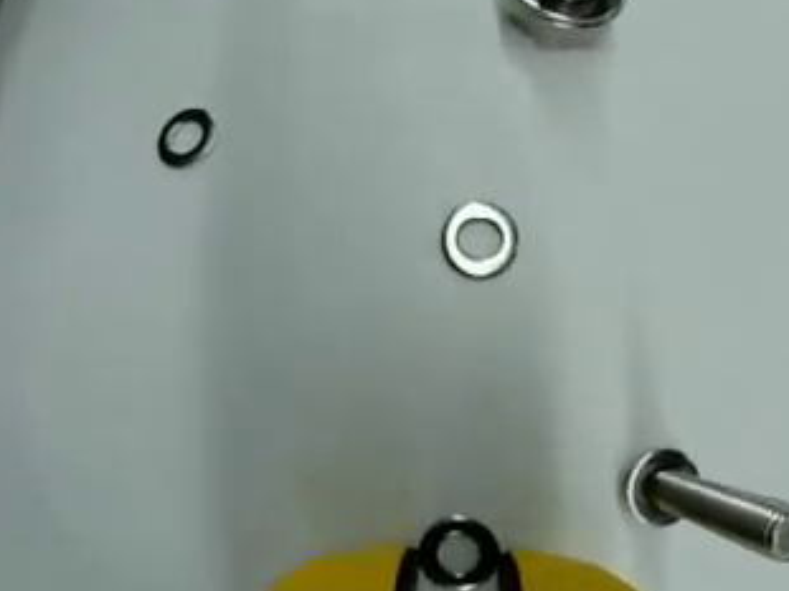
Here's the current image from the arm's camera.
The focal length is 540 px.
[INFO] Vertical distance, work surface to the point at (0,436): 0.000 m
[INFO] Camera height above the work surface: 0.127 m
